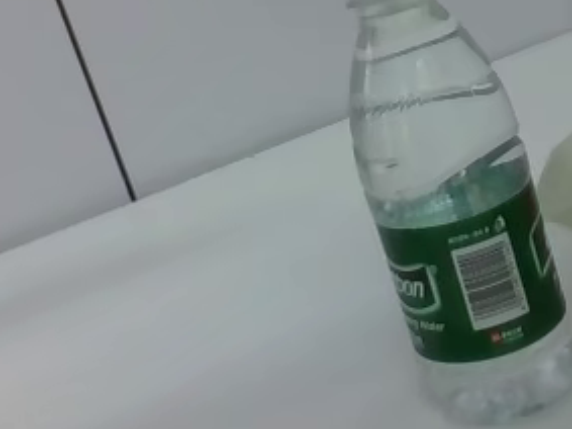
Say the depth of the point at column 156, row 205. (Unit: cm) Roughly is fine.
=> Maybe 87 centimetres.
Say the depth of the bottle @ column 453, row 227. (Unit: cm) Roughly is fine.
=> Maybe 42 centimetres.
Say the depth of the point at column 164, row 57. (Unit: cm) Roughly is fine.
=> Maybe 91 centimetres.
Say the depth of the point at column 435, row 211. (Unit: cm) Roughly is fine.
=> Maybe 42 centimetres.
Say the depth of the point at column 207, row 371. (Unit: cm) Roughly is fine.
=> Maybe 58 centimetres.
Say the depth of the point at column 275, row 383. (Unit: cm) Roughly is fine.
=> Maybe 54 centimetres.
